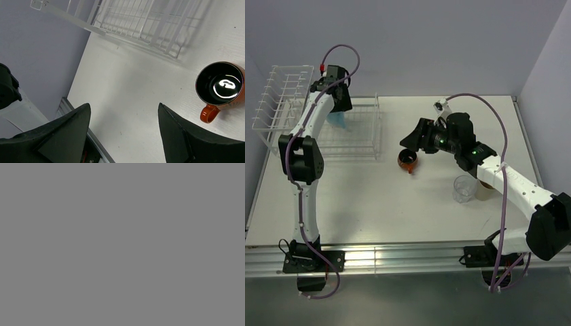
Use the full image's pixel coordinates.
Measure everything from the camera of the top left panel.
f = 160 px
| jaw tip to the red-orange cup at pixel (x=222, y=85) distance | 22 centimetres. |
